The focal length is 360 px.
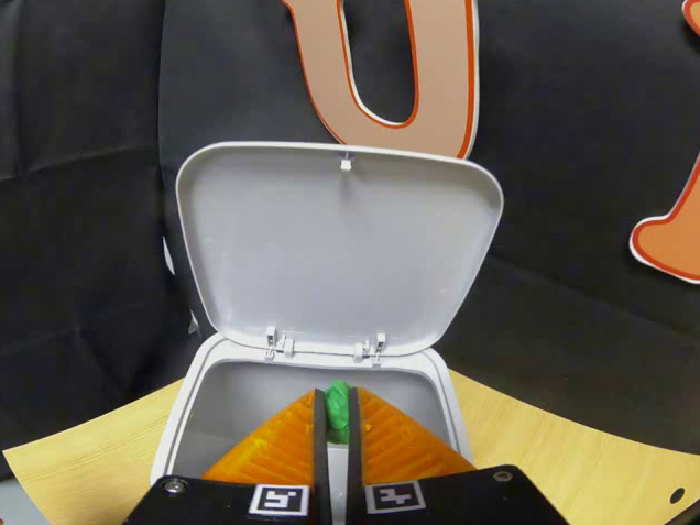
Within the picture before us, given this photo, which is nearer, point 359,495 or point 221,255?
point 359,495

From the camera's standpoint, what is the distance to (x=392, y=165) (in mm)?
184

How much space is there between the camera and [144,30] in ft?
1.59

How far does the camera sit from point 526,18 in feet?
0.74

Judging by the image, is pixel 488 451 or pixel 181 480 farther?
pixel 488 451

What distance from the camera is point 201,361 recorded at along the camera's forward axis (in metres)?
0.27

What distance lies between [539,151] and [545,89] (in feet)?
0.23

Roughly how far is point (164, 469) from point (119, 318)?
0.65 m

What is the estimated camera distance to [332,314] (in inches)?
10.67

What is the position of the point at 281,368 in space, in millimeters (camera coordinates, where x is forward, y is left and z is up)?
(298, 58, -106)

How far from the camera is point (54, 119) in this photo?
17.02 inches

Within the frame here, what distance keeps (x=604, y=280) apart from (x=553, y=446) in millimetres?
376

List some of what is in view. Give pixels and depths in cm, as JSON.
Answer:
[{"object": "raised lid", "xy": [337, 247], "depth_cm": 22.8}, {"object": "small green crumpled paper", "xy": [337, 409], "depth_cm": 12.6}]

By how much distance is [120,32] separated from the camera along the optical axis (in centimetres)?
45.0

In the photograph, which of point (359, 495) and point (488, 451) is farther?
point (488, 451)

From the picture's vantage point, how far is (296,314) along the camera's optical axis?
10.88 inches

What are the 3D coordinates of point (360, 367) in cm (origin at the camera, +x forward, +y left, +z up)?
(29.0, -1.0, -10.0)

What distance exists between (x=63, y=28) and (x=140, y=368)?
0.89m
